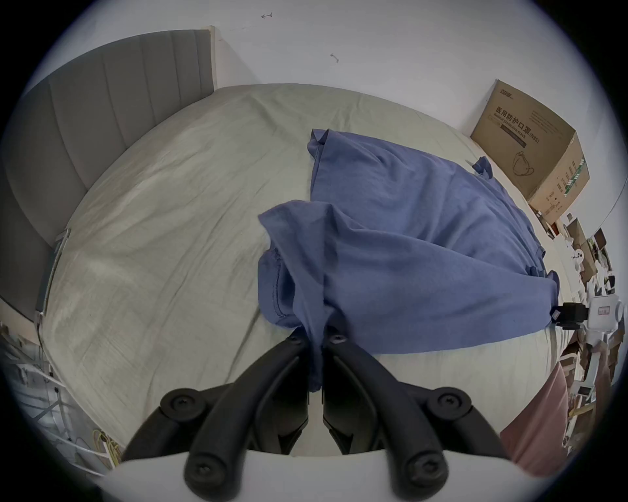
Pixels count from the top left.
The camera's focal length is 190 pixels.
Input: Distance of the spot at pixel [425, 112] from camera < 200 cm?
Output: yes
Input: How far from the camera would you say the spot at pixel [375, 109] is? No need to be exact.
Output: ~48 cm
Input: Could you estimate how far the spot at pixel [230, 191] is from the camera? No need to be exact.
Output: ~19 cm
